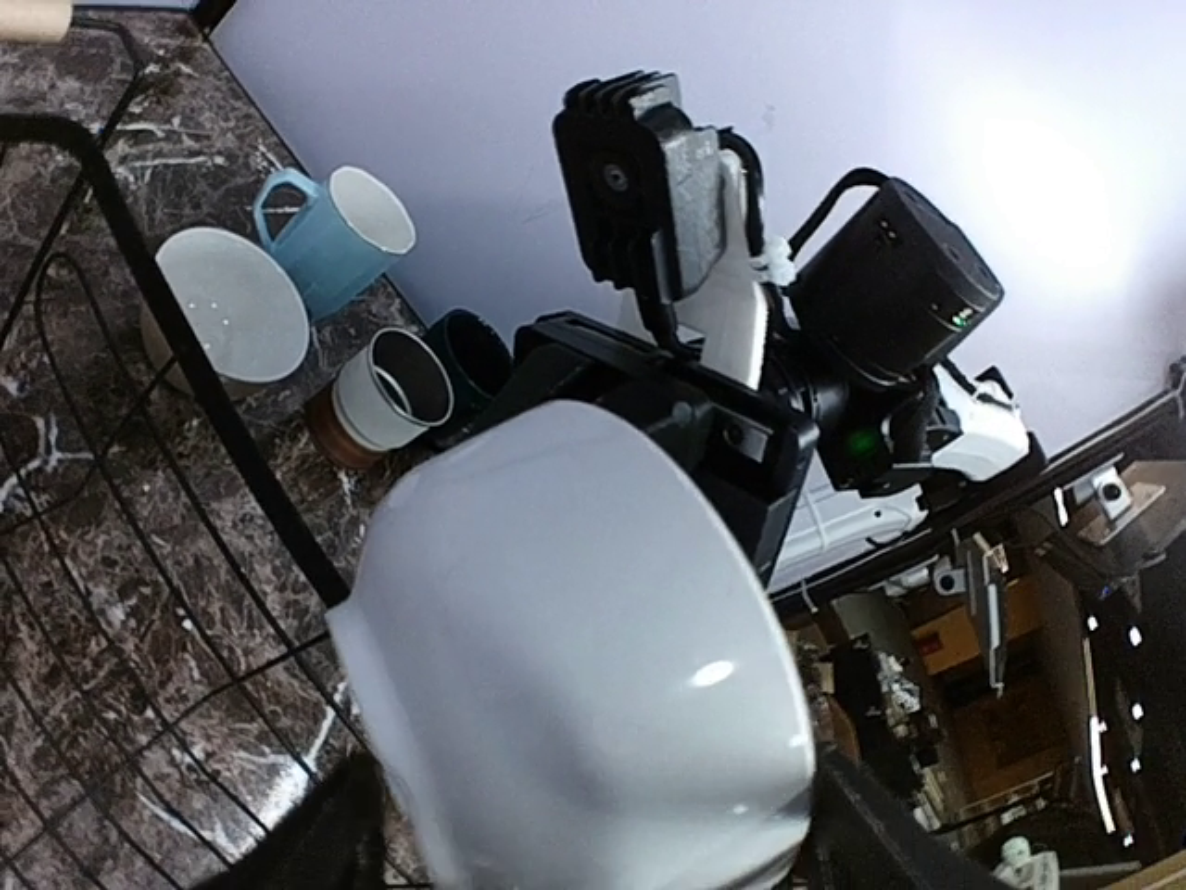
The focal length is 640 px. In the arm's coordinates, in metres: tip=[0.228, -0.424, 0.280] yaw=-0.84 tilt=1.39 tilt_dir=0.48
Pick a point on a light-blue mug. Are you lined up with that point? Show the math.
Light-blue mug: at (353, 230)
Going straight down, the gripper lands at: (121, 834)
Offset right in the image ≈ -0.055 m (as if seen from straight overhead; perspective puts the point's pixel right of the landing spot)
Offset up in the image ≈ 0.354 m
Image right, in the arm's axes = (cos(yaw), sin(yaw)) = (cos(-0.84), sin(-0.84)) = (0.667, -0.745)
Image up, in the arm's axes = (-sin(yaw), cos(yaw)) = (0.745, 0.667)
Move = offset right × image right + offset up × image up = -0.055 × (0.667, -0.745) + 0.354 × (0.745, 0.667) = (0.227, 0.277) m
Target = tip + move = (0.228, -0.424) + (0.227, 0.277) = (0.455, -0.147) m
Distance to move = √(0.227² + 0.277²) = 0.358 m
Lined up (within 0.02 m)? 0.358 ≥ 0.02, so no
